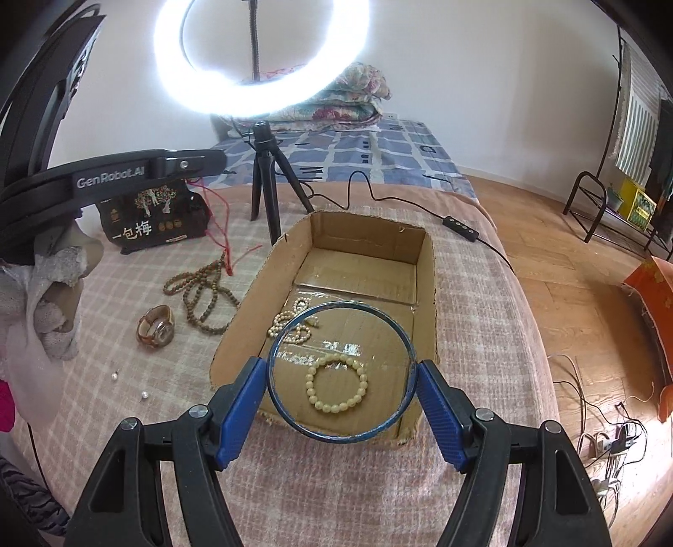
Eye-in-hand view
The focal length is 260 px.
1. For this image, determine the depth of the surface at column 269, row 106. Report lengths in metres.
Approximately 0.257 metres.
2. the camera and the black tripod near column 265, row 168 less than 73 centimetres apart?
Yes.
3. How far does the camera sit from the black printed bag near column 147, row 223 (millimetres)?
About 383 millimetres.
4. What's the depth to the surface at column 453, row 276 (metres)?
Around 0.344 metres.
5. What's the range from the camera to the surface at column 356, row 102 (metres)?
0.853 metres, roughly.
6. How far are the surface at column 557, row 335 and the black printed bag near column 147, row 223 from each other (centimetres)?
Straight line: 116.7 centimetres.
